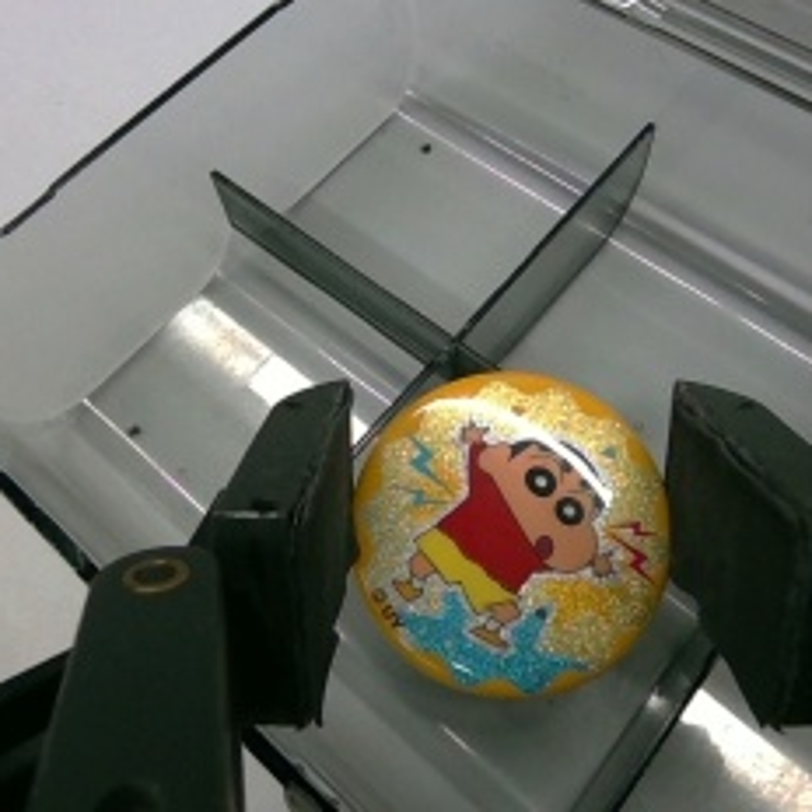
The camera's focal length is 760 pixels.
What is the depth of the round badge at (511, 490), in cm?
8.7
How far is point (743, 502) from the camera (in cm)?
7.5
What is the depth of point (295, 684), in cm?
7.0
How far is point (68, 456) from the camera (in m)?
0.148
